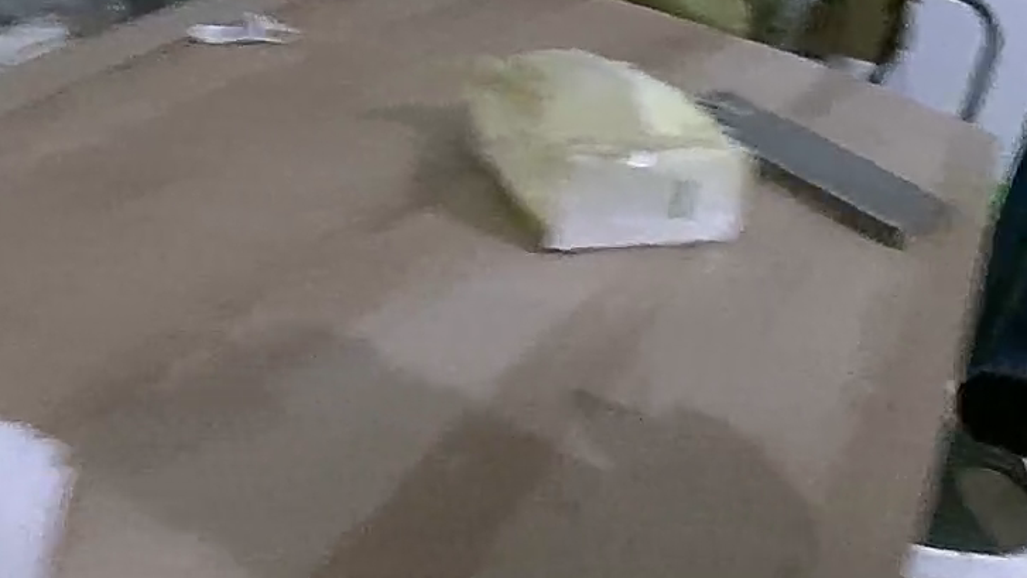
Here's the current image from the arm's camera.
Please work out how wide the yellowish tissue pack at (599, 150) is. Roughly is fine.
Looks like 12 centimeters.
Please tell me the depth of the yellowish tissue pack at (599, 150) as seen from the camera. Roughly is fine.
35 centimeters or so.
